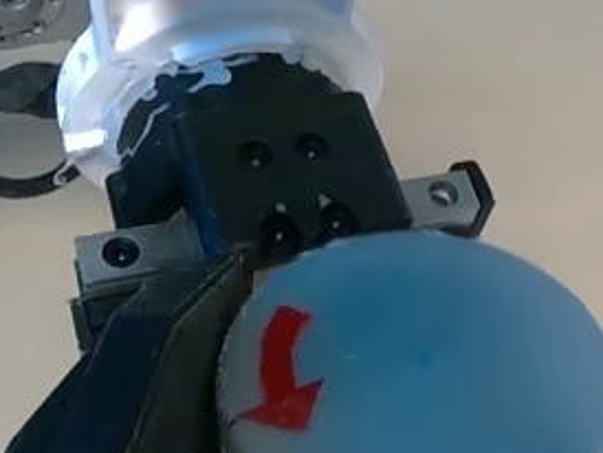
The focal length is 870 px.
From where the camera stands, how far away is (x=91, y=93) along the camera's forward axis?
7.20 inches

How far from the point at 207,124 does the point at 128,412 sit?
87mm

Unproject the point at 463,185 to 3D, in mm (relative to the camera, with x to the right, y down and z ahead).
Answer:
(35, -9, 184)

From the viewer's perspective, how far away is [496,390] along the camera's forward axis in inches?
4.15

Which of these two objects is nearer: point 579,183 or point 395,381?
point 395,381

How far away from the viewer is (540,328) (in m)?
0.11

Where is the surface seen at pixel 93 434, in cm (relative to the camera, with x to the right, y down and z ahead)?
(-1.9, 1.9, 8.4)

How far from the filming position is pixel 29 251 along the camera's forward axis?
37.2 cm

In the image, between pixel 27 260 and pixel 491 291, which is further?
pixel 27 260

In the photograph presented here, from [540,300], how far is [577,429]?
2.0cm

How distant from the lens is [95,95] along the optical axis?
18.3 centimetres

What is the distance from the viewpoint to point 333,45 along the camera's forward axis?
19.3 cm

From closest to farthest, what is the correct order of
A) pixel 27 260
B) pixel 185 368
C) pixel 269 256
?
pixel 185 368 → pixel 269 256 → pixel 27 260

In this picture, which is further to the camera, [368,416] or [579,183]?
[579,183]

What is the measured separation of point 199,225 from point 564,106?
33.2cm

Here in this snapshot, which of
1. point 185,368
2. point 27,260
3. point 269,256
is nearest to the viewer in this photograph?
point 185,368

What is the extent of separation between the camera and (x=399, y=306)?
0.11m

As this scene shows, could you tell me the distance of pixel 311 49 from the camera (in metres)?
0.19

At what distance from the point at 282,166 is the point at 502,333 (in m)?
0.06

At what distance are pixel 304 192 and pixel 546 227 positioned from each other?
0.25 meters

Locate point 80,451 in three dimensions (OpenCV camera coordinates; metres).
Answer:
(-0.020, 0.020, 0.082)

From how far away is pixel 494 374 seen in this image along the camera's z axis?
107mm
